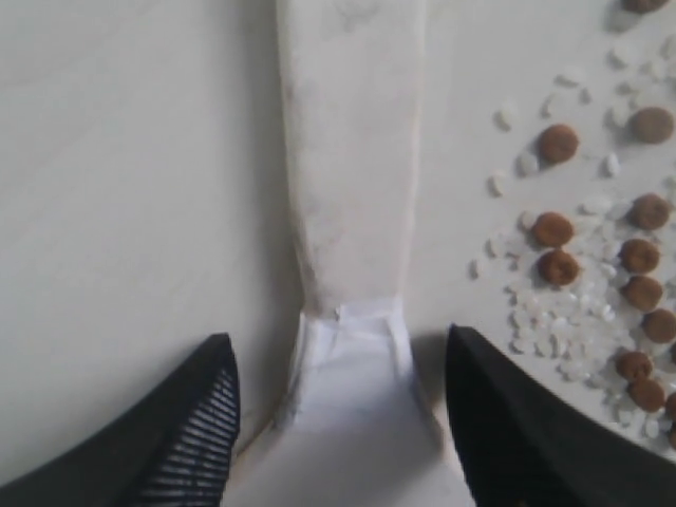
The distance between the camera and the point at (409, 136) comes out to 0.097 m.
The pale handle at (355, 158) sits 0.097 m from the camera.
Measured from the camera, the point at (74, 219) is 0.113 m away.
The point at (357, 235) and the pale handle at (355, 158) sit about 0.015 m from each other.
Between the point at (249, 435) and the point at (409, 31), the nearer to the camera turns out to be the point at (409, 31).
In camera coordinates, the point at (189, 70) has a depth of 0.102 m.
